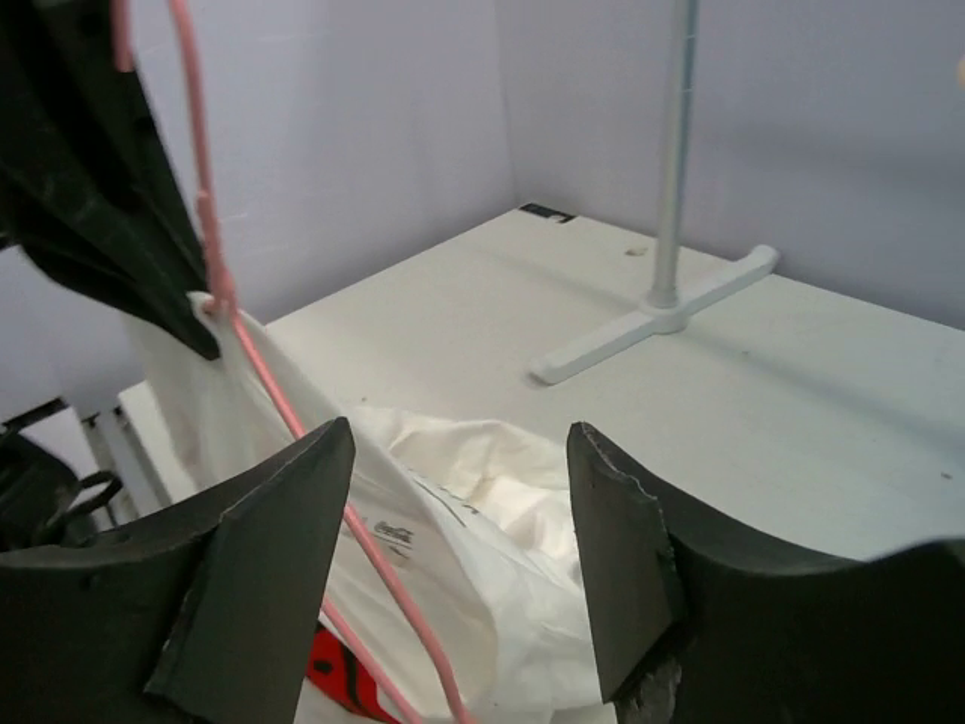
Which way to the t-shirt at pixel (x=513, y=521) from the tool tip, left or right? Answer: Confirmed: right.
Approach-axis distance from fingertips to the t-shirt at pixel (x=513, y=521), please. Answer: About 3.7 in.
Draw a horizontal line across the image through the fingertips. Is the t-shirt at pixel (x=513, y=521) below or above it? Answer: In the image, the t-shirt at pixel (x=513, y=521) is below the fingertips.
